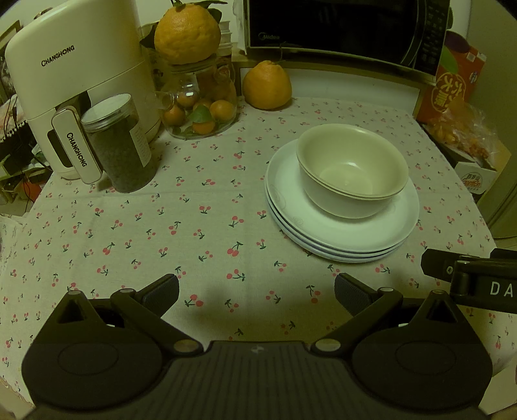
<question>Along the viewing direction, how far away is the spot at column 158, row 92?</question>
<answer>12.9 inches from the camera.</answer>
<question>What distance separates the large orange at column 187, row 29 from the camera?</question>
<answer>Somewhere near 8.9 inches.</answer>
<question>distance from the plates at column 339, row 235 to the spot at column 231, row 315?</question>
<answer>About 5.3 inches apart.</answer>
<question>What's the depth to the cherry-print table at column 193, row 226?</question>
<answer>Maybe 10.2 inches.</answer>
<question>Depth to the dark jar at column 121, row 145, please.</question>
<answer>It's roughly 9.6 inches from the lens.</answer>
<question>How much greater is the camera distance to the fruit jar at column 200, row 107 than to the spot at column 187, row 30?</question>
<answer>Roughly 4.2 inches farther from the camera.</answer>
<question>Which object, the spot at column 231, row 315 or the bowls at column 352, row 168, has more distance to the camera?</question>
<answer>I think the bowls at column 352, row 168.</answer>
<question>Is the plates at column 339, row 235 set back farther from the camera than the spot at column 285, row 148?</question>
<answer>No.</answer>
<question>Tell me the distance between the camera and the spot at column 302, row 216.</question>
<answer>Depth: 9.9 inches.</answer>
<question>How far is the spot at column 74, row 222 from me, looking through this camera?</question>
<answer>That's 10.4 inches.</answer>
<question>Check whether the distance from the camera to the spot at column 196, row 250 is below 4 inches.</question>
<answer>No.</answer>
